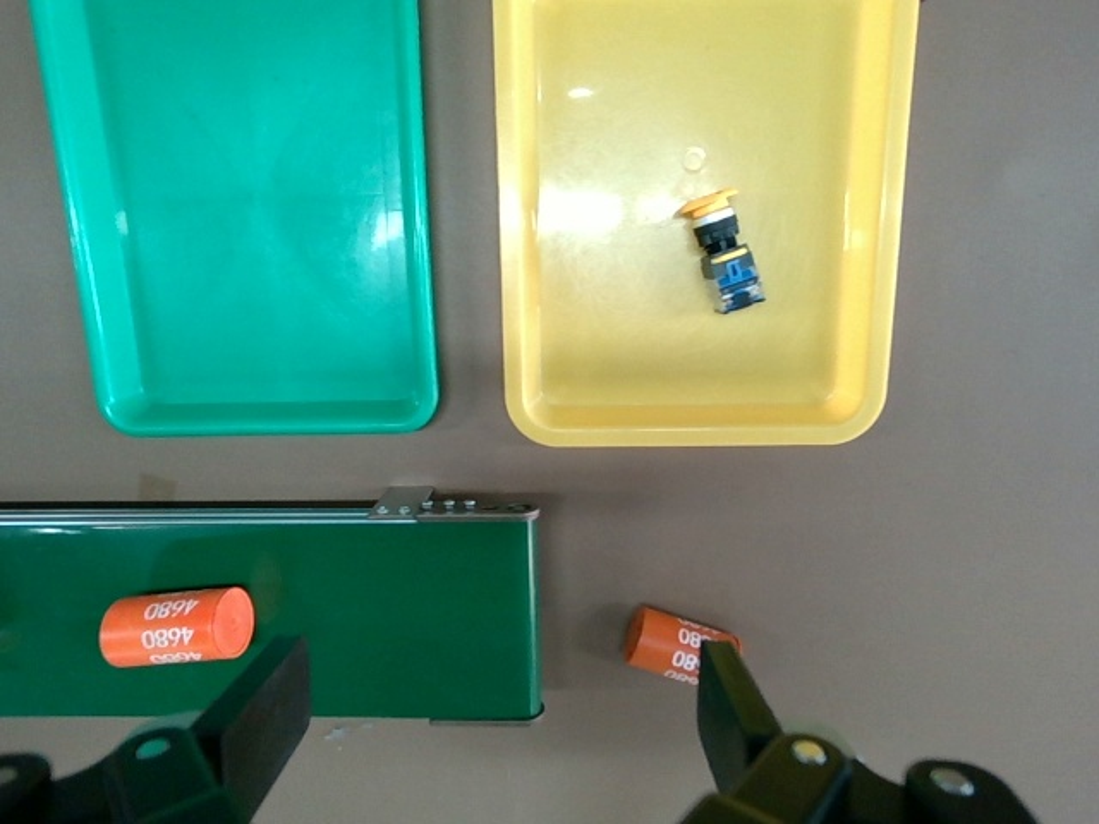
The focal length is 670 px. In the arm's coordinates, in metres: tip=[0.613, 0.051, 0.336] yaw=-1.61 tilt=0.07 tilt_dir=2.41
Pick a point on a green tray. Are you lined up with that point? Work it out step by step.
Green tray: at (237, 138)
Where the gripper would land: (554, 423)
Error right in the image ~ -0.222 m
Error up in the image ~ 0.201 m
Image right, in the arm's axes = (cos(yaw), sin(yaw)) = (cos(-1.61), sin(-1.61)) = (-0.039, -0.999)
Image up, in the arm's axes = (-sin(yaw), cos(yaw)) = (0.999, -0.039)
Move = error right * image right + error up * image up = -0.222 * (-0.039, -0.999) + 0.201 * (0.999, -0.039) = (0.209, 0.214) m
New position = tip + move = (0.613, 0.051) + (0.209, 0.214) = (0.822, 0.265) m
Length of the move = sqrt(0.209**2 + 0.214**2) = 0.299 m
Lined up (within 0.02 m)? 0.299 >= 0.02, so no
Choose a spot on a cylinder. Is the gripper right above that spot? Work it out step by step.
Cylinder: at (200, 625)
Where the gripper would land: (554, 423)
Error right in the image ~ -0.234 m
Error up in the image ~ -0.123 m
Image right, in the arm's axes = (cos(yaw), sin(yaw)) = (cos(-1.61), sin(-1.61)) = (-0.039, -0.999)
Image up, in the arm's axes = (-sin(yaw), cos(yaw)) = (0.999, -0.039)
Move = error right * image right + error up * image up = -0.234 * (-0.039, -0.999) + (-0.123) * (0.999, -0.039) = (-0.114, 0.239) m
New position = tip + move = (0.613, 0.051) + (-0.114, 0.239) = (0.499, 0.290) m
Length of the move = sqrt((-0.114)**2 + 0.239**2) = 0.265 m
Lined up (within 0.02 m)? 0.265 >= 0.02, so no
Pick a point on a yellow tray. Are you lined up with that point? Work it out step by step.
Yellow tray: at (639, 107)
Where the gripper would land: (554, 423)
Error right in the image ~ 0.059 m
Error up in the image ~ 0.216 m
Image right, in the arm's axes = (cos(yaw), sin(yaw)) = (cos(-1.61), sin(-1.61)) = (-0.039, -0.999)
Image up, in the arm's axes = (-sin(yaw), cos(yaw)) = (0.999, -0.039)
Move = error right * image right + error up * image up = 0.059 * (-0.039, -0.999) + 0.216 * (0.999, -0.039) = (0.213, -0.067) m
New position = tip + move = (0.613, 0.051) + (0.213, -0.067) = (0.826, -0.016) m
Length of the move = sqrt(0.213**2 + (-0.067)**2) = 0.223 m
Lined up (within 0.02 m)? 0.223 >= 0.02, so no
